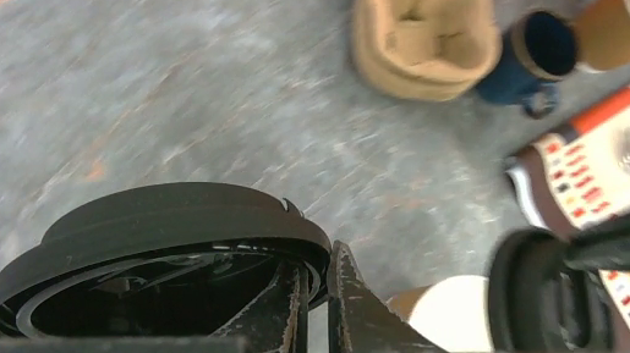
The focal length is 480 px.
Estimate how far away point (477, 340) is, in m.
0.314
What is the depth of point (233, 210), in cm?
10.5
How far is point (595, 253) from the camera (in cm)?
21.6
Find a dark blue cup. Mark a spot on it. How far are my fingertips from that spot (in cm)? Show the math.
Where the fingertips would meet: pixel (320, 253), depth ≈ 14.9 cm
Dark blue cup: pixel (541, 44), depth ≈ 42.0 cm
Forward = object depth - fingertip depth = 42.0 - 14.9 = 27.1 cm
Right of the fingertips ≈ 19.1 cm
Down from the fingertips ≈ -15.0 cm
Distance = √(forward² + right² + down²) = √(27.1² + 19.1² + (-15.0)²) = 36.4 cm
